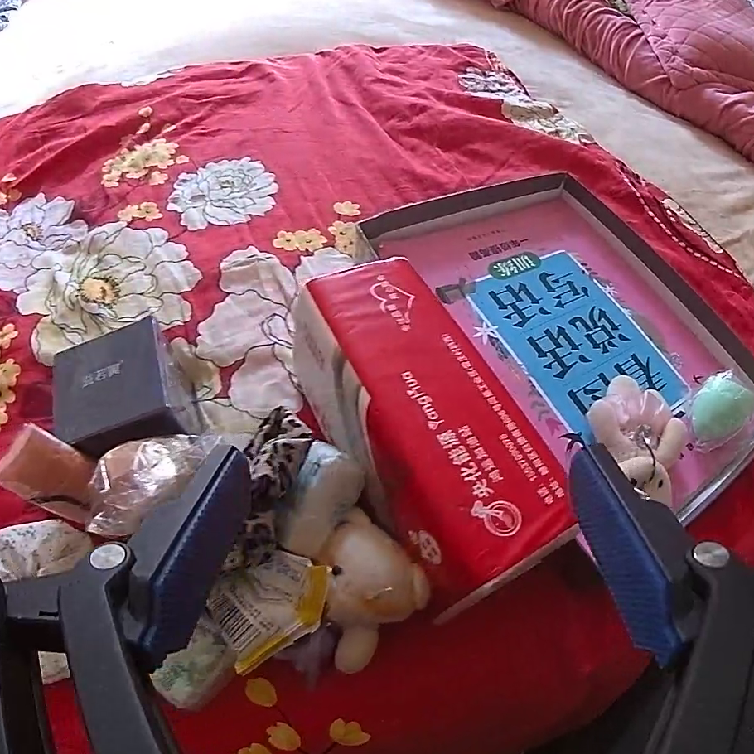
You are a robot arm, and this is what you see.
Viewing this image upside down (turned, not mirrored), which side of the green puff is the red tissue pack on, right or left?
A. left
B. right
B. right
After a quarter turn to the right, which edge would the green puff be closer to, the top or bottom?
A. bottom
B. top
A. bottom
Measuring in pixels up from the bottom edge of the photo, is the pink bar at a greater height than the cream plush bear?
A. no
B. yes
B. yes
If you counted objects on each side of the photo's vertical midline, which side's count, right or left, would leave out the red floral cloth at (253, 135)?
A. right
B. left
A. right
